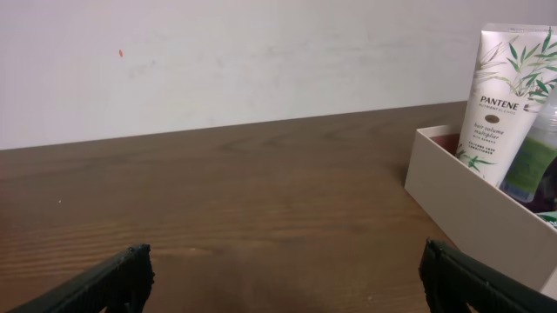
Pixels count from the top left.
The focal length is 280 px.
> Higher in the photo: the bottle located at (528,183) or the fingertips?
the bottle located at (528,183)
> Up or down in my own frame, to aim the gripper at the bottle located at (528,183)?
down
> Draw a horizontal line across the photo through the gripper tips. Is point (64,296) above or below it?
below
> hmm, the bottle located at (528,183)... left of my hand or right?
right
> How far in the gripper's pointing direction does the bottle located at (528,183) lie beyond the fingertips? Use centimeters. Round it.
21 centimeters
